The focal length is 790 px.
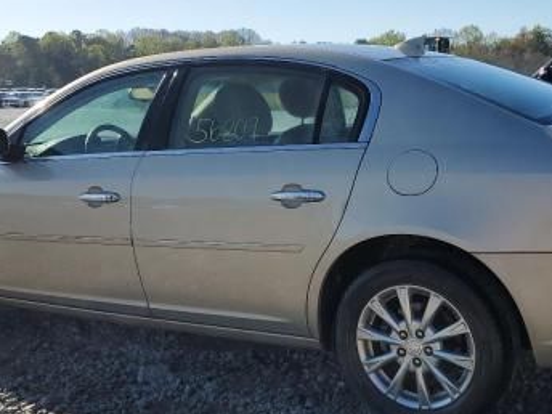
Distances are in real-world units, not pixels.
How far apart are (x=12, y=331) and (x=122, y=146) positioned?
1525 mm

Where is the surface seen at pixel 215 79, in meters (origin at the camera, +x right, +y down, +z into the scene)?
(-0.29, -0.61, 3.85)

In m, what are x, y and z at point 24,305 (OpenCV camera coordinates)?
(-1.38, 0.55, 4.43)

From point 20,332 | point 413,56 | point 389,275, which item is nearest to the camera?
point 389,275

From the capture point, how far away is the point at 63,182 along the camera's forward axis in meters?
4.09

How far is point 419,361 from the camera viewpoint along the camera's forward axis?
3151mm

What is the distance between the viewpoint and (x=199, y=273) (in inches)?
143

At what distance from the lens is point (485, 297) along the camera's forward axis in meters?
3.01

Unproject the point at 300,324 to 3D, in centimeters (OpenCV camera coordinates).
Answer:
(11, 52, 343)

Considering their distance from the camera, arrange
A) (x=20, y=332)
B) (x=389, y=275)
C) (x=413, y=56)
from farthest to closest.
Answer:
(x=20, y=332)
(x=413, y=56)
(x=389, y=275)

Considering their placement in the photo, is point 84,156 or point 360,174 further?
point 84,156

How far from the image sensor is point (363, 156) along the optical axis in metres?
3.20

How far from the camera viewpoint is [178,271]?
3.71 m

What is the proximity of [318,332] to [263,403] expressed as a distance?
1.48ft

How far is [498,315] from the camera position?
301cm

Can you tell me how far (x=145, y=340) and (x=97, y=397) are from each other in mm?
663

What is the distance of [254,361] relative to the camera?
405cm

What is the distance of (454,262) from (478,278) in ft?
0.37

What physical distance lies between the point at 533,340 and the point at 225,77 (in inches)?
74.4

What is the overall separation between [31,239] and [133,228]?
0.74 metres

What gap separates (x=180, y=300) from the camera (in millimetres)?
3764

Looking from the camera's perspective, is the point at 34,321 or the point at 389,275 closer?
the point at 389,275

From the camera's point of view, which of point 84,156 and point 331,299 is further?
point 84,156
